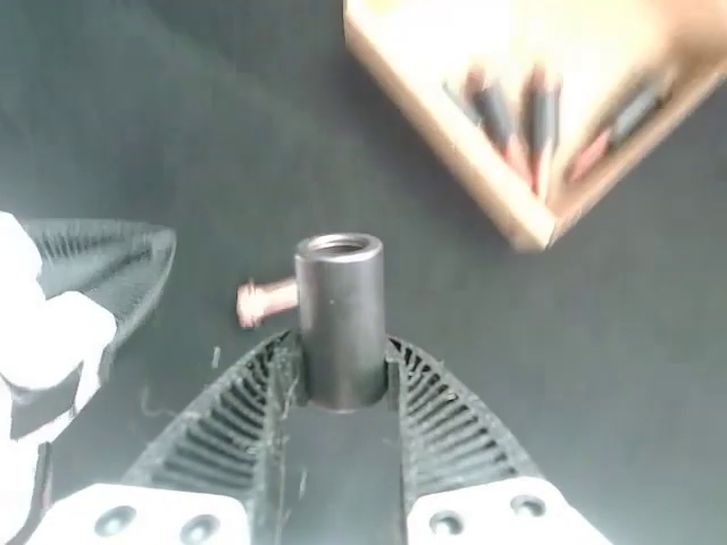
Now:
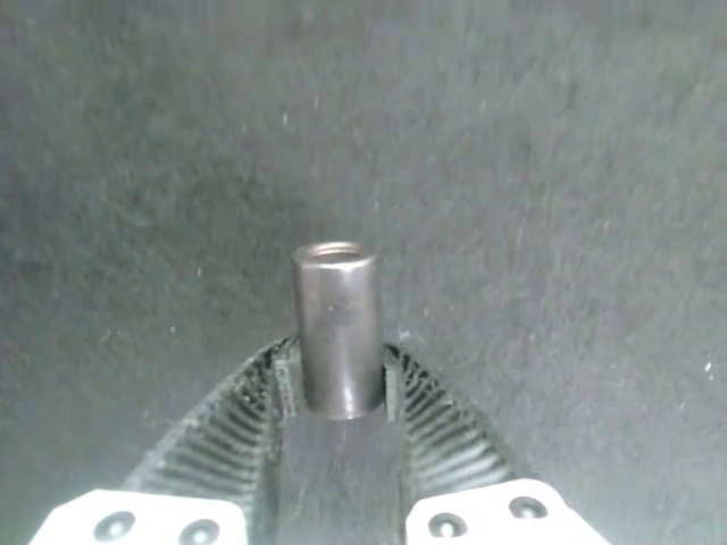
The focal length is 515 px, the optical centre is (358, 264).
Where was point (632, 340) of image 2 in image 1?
hidden
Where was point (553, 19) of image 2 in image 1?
[573, 338]
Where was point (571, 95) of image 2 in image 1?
[569, 375]
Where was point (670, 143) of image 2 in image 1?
[605, 416]
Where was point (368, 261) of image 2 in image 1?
moved
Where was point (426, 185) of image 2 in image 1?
[486, 387]
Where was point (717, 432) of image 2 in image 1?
out of view
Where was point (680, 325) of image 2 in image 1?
[579, 505]
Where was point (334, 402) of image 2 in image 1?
moved
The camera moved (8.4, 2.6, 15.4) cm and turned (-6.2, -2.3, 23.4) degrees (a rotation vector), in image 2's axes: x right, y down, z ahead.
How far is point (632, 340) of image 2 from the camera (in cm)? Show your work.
Match in image 1: hidden, so can't triangulate
Depth by eye ~ 16.0 cm
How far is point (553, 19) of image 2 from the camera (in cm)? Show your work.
Match in image 1: (573, 338)
Lens distortion: small
Corrected for the turn = (573, 338) rotated by (6.2, 2.3, -23.4) degrees = (598, 187)
Disparity in y = 187 - 19 = 168 px
Pixels from centre = 187 - 264 = -77 px
Depth = (focal length * move down - pixels from centre * move ahead) / disparity = (515 * 2.6 - (-77) * 15.4) / 168 = (1339 - (-1185.8)) / 168 = 2524.8 / 168 = 15.0 cm
